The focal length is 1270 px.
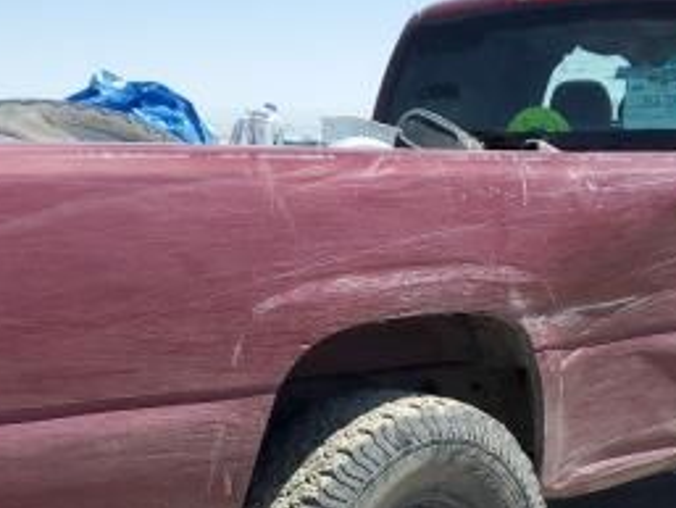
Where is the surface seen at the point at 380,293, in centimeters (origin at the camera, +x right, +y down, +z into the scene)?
(9, 9, 281)

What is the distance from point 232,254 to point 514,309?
2.75 ft

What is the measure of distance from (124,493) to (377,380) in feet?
2.98

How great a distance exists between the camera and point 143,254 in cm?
244

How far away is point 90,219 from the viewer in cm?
238

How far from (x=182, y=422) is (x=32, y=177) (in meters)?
0.56

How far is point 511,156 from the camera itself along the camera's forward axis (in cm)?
309

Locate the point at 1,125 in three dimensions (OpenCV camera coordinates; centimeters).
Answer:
(-77, -29, 300)

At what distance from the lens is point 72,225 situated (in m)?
2.36

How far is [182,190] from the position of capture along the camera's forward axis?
8.17ft

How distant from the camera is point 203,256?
251 cm

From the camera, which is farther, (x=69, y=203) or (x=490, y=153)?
(x=490, y=153)

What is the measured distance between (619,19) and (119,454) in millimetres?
2596

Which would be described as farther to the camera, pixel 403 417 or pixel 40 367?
pixel 403 417

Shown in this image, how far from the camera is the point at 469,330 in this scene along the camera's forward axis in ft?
10.6

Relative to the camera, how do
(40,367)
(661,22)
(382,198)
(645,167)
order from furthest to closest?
(661,22) → (645,167) → (382,198) → (40,367)

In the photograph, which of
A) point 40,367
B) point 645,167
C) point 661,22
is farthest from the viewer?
point 661,22

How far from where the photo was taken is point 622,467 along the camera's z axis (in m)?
3.46

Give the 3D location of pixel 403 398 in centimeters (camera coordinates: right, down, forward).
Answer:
(15, 34, 296)

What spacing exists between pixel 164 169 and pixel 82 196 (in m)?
0.18

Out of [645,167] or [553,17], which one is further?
[553,17]

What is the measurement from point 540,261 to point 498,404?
1.70 feet

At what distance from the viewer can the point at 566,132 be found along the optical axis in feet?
14.3
